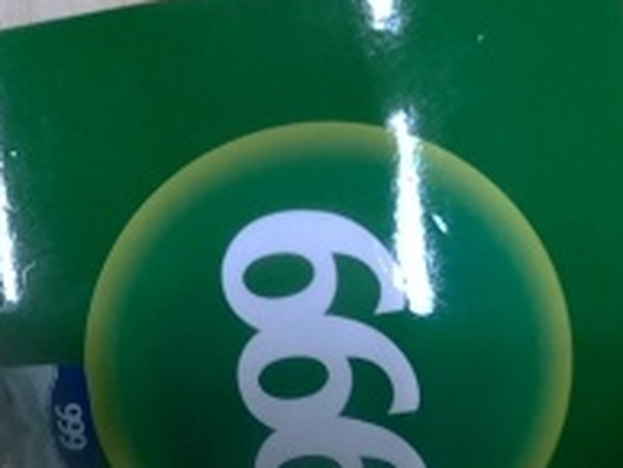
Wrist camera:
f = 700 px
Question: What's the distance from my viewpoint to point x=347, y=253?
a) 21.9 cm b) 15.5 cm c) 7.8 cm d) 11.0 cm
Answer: c

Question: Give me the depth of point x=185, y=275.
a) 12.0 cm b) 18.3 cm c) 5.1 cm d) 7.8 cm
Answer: d

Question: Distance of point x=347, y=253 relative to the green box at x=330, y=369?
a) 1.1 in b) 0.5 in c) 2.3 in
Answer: b

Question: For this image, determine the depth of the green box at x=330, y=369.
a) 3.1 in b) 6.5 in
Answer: a

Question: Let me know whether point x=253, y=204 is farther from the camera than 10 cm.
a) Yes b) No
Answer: b

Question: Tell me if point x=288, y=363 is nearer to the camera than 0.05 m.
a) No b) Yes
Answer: a

